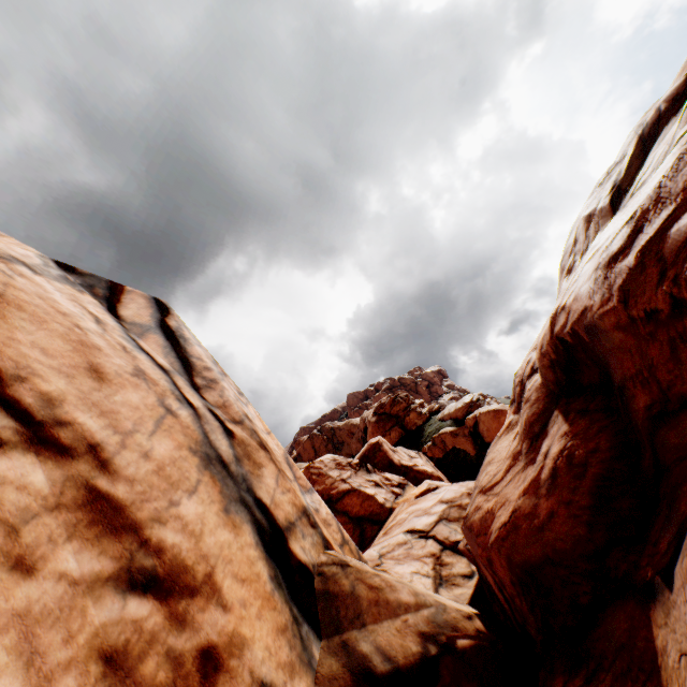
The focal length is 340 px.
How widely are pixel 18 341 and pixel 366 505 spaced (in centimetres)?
1902

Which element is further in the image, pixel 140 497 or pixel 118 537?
pixel 140 497

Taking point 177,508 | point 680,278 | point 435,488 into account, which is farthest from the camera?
point 435,488

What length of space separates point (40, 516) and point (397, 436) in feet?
201

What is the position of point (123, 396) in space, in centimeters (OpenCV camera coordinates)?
(-398, 96, 622)

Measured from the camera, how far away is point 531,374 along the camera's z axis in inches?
388

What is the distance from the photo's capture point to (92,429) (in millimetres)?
5246

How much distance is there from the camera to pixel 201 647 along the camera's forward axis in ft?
15.2

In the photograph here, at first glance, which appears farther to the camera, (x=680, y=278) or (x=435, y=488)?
(x=435, y=488)

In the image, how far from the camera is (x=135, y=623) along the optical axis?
414 centimetres

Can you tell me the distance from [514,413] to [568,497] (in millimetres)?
5411

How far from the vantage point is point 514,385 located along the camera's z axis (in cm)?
1172

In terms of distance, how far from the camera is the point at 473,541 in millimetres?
8680

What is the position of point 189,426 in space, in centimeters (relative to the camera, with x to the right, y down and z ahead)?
(-328, 177, 732)

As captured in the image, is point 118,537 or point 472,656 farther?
point 472,656

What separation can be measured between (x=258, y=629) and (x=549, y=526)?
539cm

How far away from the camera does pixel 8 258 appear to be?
640 cm

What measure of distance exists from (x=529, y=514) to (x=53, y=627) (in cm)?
747

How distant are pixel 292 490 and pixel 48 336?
6620 millimetres

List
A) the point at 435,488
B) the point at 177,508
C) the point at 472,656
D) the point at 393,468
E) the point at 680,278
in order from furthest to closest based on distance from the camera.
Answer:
1. the point at 393,468
2. the point at 435,488
3. the point at 472,656
4. the point at 177,508
5. the point at 680,278

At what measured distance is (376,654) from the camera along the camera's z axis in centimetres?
633

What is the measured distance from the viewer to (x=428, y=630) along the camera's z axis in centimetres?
668

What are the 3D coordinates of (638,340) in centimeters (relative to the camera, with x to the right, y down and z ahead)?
(431, -4, 502)
